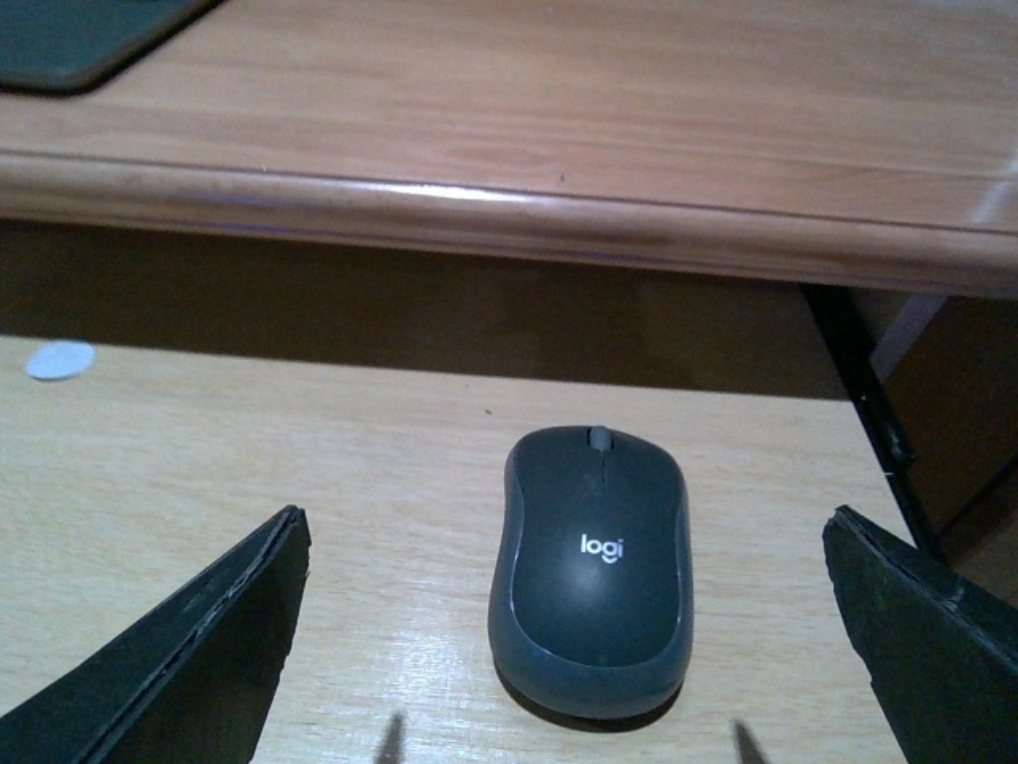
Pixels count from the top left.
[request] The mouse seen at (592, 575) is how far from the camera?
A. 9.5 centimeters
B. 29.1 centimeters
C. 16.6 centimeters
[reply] C. 16.6 centimeters
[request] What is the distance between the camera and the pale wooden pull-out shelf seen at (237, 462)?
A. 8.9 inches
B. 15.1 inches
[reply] A. 8.9 inches
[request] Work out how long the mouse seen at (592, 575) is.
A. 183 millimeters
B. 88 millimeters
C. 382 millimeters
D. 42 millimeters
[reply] B. 88 millimeters
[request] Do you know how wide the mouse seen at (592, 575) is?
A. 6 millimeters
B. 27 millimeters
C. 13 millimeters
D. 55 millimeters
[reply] D. 55 millimeters
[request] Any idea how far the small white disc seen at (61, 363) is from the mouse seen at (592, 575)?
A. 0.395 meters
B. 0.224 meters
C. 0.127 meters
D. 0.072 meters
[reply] B. 0.224 meters
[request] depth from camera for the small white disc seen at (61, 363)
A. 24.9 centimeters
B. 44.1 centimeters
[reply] A. 24.9 centimeters
